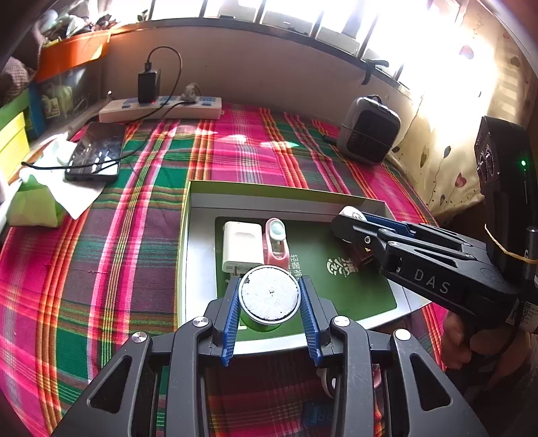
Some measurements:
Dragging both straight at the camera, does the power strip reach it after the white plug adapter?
Yes.
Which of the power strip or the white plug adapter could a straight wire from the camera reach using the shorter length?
The white plug adapter.
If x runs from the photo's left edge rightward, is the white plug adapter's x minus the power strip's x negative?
No.
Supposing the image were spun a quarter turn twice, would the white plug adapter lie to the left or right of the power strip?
Left.
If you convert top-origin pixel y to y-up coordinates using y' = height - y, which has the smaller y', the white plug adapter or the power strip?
The white plug adapter.
